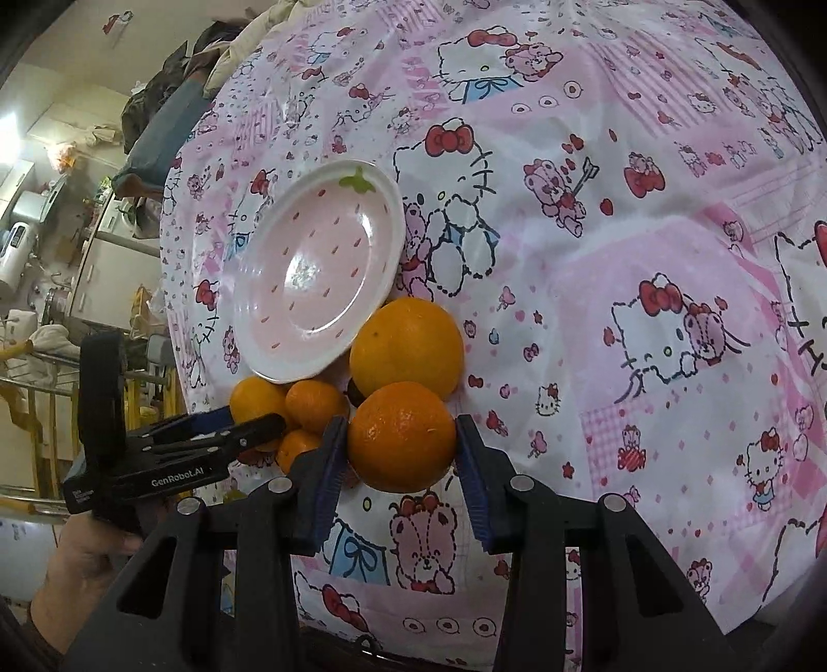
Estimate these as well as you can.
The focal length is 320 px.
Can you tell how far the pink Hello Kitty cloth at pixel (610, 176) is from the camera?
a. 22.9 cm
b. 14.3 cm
b
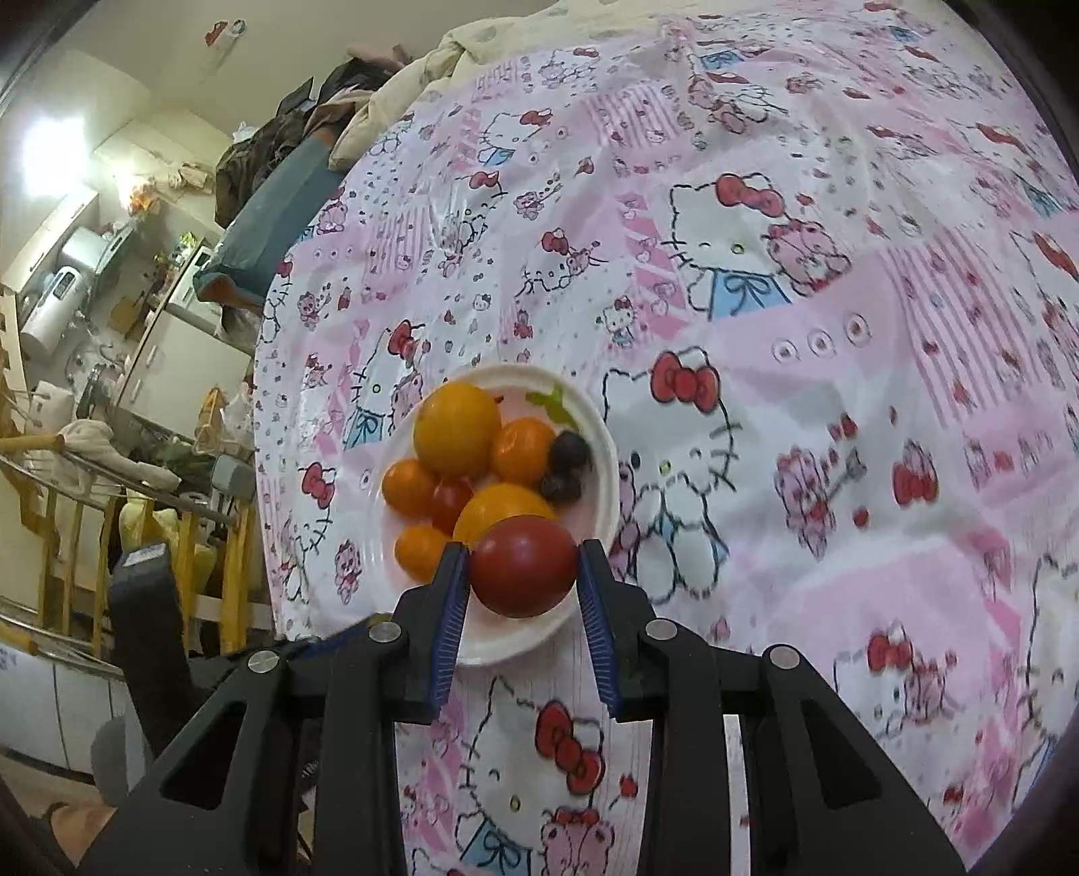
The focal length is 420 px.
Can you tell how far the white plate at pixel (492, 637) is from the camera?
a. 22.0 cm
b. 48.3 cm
a
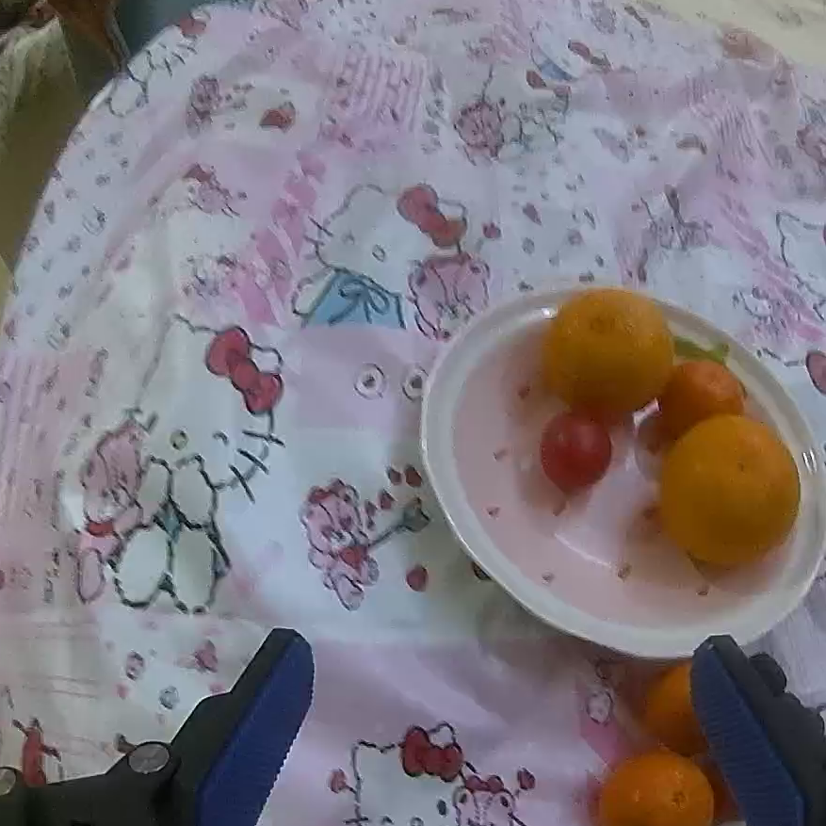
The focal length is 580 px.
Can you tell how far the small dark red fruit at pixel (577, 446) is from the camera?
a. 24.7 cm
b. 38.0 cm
a
